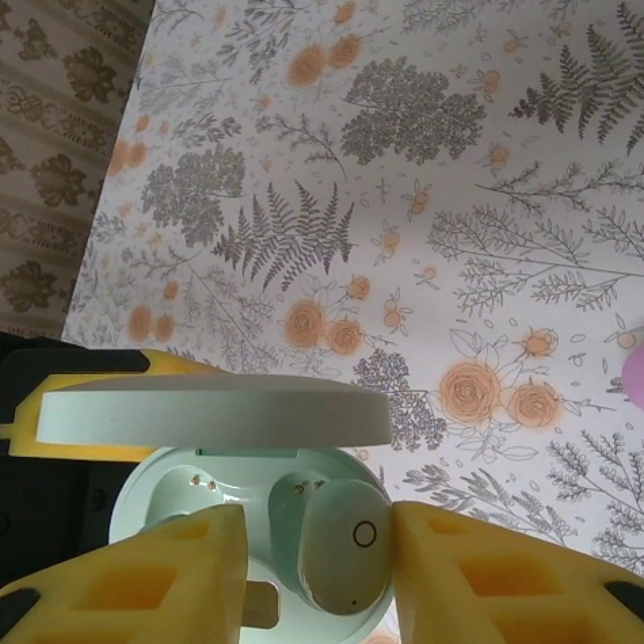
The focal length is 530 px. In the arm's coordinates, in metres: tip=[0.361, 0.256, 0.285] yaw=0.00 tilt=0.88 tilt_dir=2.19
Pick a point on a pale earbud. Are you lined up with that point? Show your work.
Pale earbud: pixel (342, 545)
Where the gripper would land if lowered straight down: (318, 526)
Gap right in the image ≈ 0.006 m
Gap up in the image ≈ -0.003 m
Image right, in the arm's axes = (cos(yaw), sin(yaw)) = (cos(0.00), sin(0.00)) = (1.000, 0.000)
Image up, in the arm's axes = (-sin(yaw), cos(yaw)) = (0.000, 1.000)
Move = gap right · image right + gap up · image up = 0.006 · (1.000, 0.000) + (-0.003) · (0.000, 1.000) = (0.006, -0.003) m
New position = tip + move = (0.361, 0.256) + (0.006, -0.003) = (0.367, 0.253) m
Length of the move = √(0.006² + (-0.003)²) = 0.007 m
Lined up (within 0.02 m)? 0.007 < 0.02, so yes
